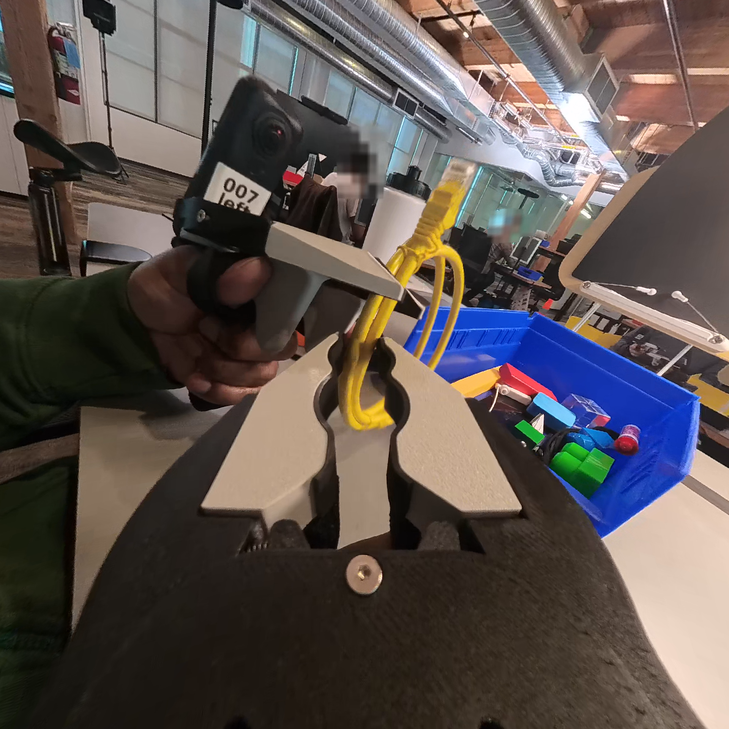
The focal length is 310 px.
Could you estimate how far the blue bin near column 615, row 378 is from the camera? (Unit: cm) 40.8 centimetres
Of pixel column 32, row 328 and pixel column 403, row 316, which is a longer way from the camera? Pixel column 403, row 316
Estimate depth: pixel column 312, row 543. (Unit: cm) 17.6 centimetres
